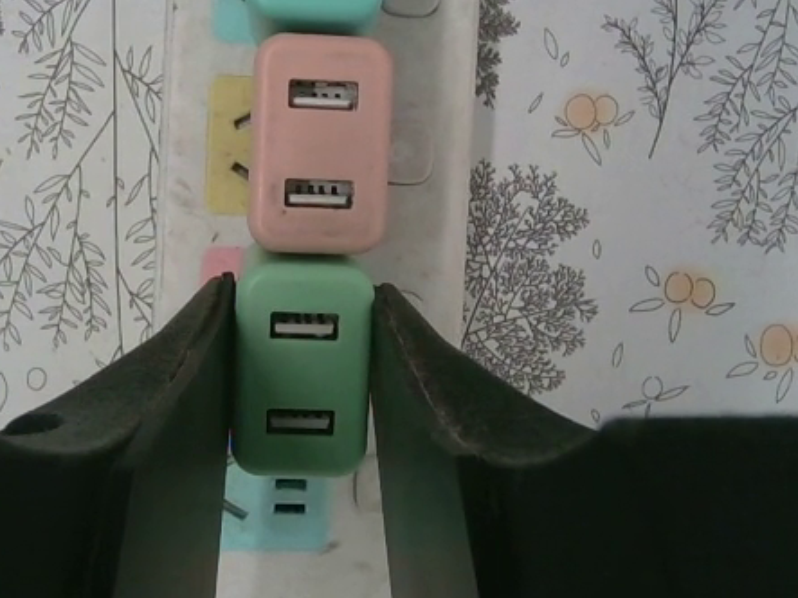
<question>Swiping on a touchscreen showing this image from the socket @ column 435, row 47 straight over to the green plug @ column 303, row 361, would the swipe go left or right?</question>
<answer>left</answer>
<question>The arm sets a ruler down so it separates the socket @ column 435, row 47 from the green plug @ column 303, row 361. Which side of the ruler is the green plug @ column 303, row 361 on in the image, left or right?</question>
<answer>left</answer>
